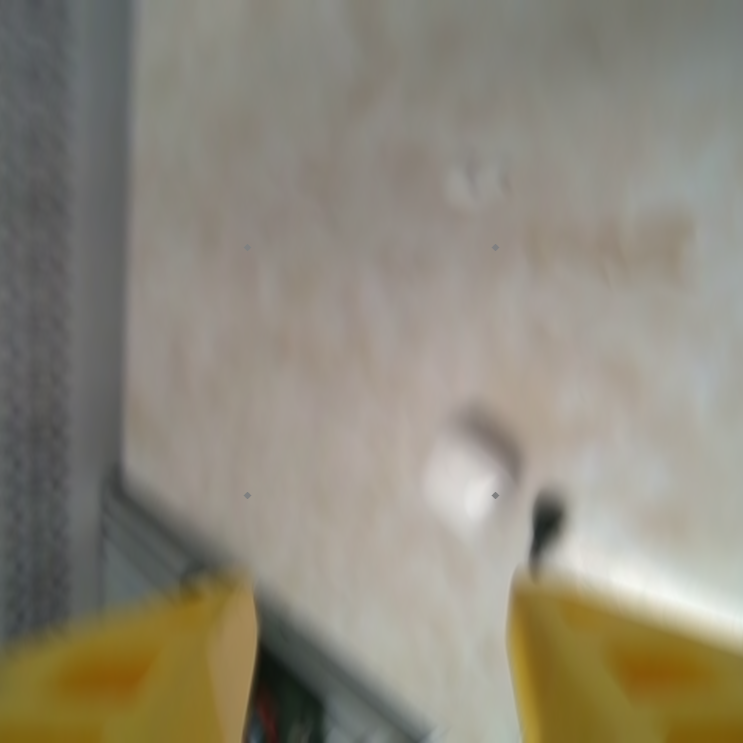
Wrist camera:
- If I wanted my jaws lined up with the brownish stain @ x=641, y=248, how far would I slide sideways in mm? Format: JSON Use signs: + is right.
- {"right_mm": 106}
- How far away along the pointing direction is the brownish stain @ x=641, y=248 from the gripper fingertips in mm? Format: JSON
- {"result_mm": 175}
